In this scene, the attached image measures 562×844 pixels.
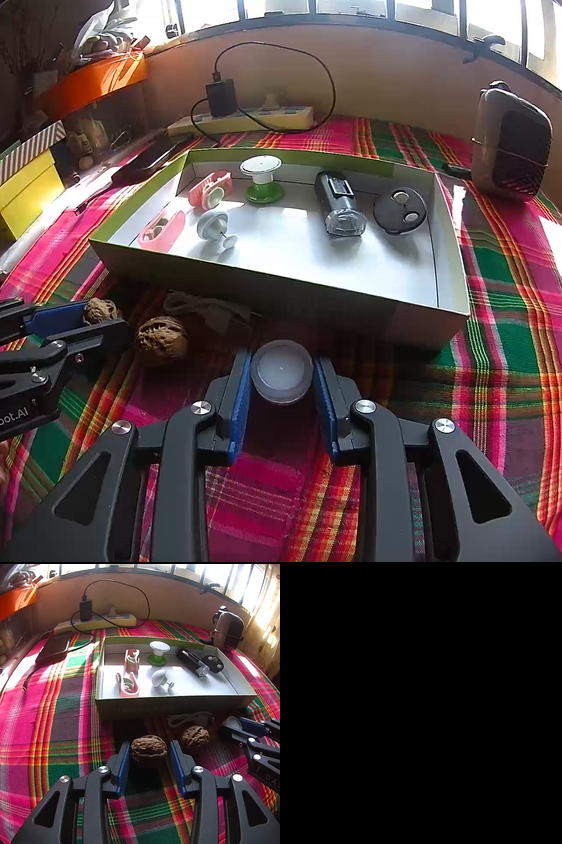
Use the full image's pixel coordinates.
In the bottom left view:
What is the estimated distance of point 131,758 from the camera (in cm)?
10.8

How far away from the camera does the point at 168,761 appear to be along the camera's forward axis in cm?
12.1

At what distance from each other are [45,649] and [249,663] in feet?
2.023

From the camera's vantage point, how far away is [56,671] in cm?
19.3

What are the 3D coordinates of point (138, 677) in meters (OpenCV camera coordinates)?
(-0.002, -0.039, 0.194)

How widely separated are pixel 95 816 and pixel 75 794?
2.8 cm

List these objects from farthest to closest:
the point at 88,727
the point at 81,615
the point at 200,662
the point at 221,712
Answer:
the point at 81,615 > the point at 200,662 > the point at 221,712 > the point at 88,727

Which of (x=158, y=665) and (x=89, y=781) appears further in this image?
(x=158, y=665)

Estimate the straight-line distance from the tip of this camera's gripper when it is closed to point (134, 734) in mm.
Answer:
19

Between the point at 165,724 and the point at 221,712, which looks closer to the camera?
the point at 165,724

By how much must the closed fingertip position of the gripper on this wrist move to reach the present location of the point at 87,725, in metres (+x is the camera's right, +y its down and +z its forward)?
(-0.068, -0.017, 0.010)

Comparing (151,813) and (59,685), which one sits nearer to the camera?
(151,813)

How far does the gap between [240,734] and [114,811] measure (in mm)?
148

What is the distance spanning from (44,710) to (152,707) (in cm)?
14.0

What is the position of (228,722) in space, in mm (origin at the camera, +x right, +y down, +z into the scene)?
(110, 23, 138)

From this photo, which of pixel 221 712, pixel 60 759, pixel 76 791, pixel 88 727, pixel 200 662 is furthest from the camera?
pixel 200 662

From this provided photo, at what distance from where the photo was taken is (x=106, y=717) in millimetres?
135

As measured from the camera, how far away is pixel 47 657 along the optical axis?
20.3 cm

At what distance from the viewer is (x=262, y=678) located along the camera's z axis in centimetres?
28.8

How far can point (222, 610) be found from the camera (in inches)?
11.03

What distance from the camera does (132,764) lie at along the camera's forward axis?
0.117 meters

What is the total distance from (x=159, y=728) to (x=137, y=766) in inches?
2.03

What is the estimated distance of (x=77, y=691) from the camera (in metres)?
0.170

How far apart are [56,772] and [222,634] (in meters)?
0.464

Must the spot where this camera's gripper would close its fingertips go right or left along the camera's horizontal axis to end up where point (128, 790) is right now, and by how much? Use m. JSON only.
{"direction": "left", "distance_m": 0.021}

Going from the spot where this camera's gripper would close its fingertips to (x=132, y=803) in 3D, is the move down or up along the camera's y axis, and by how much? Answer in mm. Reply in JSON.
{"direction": "down", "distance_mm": 45}

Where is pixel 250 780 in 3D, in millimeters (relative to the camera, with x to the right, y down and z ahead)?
(138, 96, 102)
